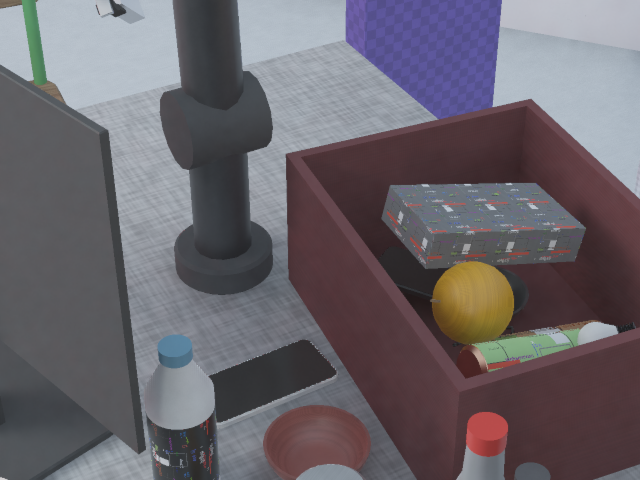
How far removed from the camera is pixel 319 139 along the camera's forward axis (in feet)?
5.621

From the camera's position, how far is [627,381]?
3.792 ft

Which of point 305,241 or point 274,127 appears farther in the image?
point 274,127

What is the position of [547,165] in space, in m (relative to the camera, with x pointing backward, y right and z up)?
(-1.437, 0.255, 0.083)

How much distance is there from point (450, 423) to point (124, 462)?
33.5 cm

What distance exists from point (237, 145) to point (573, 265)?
0.400 m

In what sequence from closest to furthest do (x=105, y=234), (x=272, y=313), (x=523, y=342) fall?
(x=105, y=234) < (x=523, y=342) < (x=272, y=313)

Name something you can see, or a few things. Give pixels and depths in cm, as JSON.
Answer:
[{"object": "phone", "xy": [269, 381], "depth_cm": 132.1}, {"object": "bowl", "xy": [315, 440], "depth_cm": 125.7}]

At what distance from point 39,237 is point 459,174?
587 mm

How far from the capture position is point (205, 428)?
3.755 ft

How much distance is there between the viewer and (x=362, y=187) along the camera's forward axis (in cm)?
142.2

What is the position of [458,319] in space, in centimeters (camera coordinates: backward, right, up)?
(-120.8, 13.0, -7.5)

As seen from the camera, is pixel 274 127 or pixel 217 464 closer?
pixel 217 464

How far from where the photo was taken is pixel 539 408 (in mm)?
1128

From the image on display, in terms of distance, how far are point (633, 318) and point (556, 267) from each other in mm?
152

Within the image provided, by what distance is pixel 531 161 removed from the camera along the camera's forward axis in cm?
147.0

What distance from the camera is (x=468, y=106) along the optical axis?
3167 millimetres

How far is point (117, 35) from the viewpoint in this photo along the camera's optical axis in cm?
394.1
